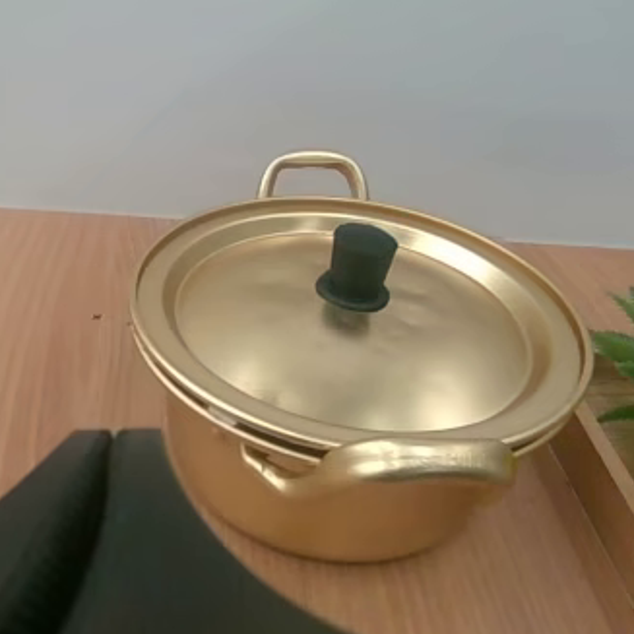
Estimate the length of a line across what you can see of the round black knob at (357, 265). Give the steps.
Real size ~ 3.1 cm
Edges: (349, 309), (365, 226)
Apparent size = sqrt((365 - 349)**2 + (309 - 226)**2) = 85 px
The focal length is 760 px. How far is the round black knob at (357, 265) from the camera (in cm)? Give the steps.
Depth = focal length * real size / apparent size = 760 * 3.1 / 85 = 27.7 cm
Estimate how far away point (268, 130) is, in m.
0.46
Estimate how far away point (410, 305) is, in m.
0.29
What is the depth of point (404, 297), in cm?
28.9
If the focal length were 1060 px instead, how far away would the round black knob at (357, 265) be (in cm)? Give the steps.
Depth = focal length * real size / apparent size = 1060 * 3.1 / 85 = 38.7 cm
